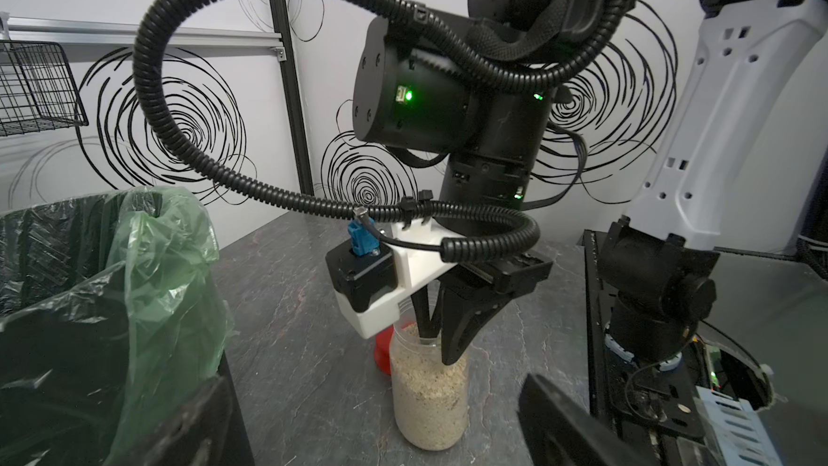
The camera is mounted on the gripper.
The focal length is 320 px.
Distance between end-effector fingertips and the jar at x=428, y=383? ~0.207 m
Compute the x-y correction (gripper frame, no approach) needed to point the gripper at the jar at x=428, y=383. 0.047 m to the right; 0.163 m down
